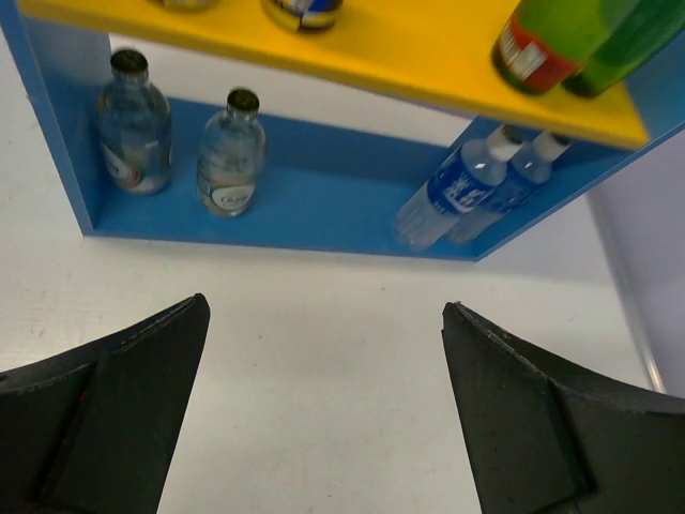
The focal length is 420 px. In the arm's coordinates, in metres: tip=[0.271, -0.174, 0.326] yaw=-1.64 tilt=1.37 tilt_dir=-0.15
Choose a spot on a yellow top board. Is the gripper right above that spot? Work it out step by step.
Yellow top board: at (414, 50)
Where the gripper would land: (216, 412)
Offset right in the picture ≈ 0.077 m
Offset up in the picture ≈ 0.227 m
Picture right, in the arm's axes = (cos(yaw), sin(yaw)) = (cos(-1.64), sin(-1.64)) = (-0.069, -0.998)
Picture up, in the arm's axes = (-sin(yaw), cos(yaw)) = (0.998, -0.069)
Move = offset right × picture right + offset up × picture up = 0.077 × (-0.069, -0.998) + 0.227 × (0.998, -0.069) = (0.221, -0.093) m
Goal = tip + move = (0.271, -0.174) + (0.221, -0.093) = (0.492, -0.267) m
Length of the move = √(0.221² + (-0.093)²) = 0.240 m
Lined up (within 0.02 m)? 0.240 ≥ 0.02, so no
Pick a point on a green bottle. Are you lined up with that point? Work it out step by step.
Green bottle: at (655, 21)
Where the gripper would land: (216, 412)
Offset right in the picture ≈ 0.237 m
Offset up in the picture ≈ 0.245 m
Picture right, in the arm's axes = (cos(yaw), sin(yaw)) = (cos(-1.64), sin(-1.64)) = (-0.069, -0.998)
Picture up, in the arm's axes = (-sin(yaw), cos(yaw)) = (0.998, -0.069)
Move = offset right × picture right + offset up × picture up = 0.237 × (-0.069, -0.998) + 0.245 × (0.998, -0.069) = (0.228, -0.253) m
Goal = tip + move = (0.271, -0.174) + (0.228, -0.253) = (0.499, -0.427) m
Length of the move = √(0.228² + (-0.253)²) = 0.341 m
Lined up (within 0.02 m)? 0.341 ≥ 0.02, so no
